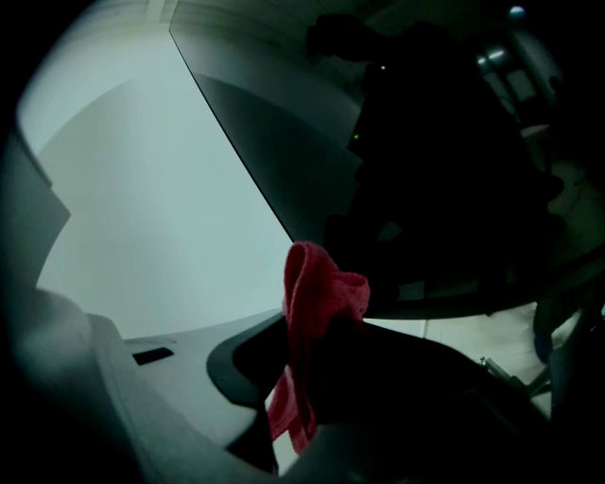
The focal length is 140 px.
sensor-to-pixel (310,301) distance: 9 centimetres
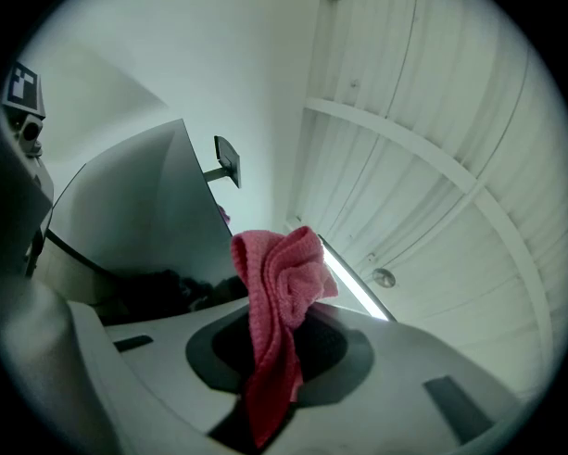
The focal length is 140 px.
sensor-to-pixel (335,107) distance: 89 centimetres
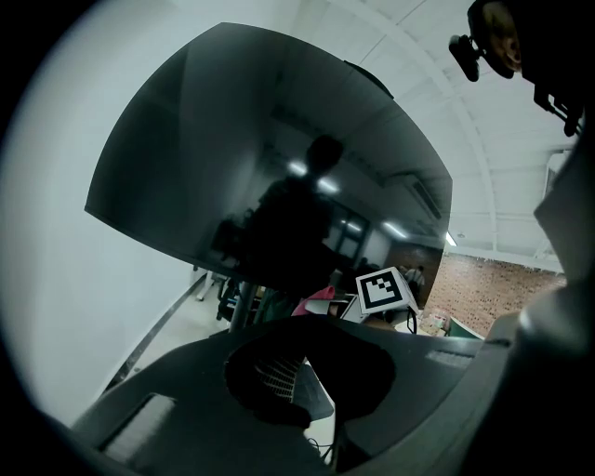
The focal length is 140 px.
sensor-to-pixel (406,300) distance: 15 centimetres
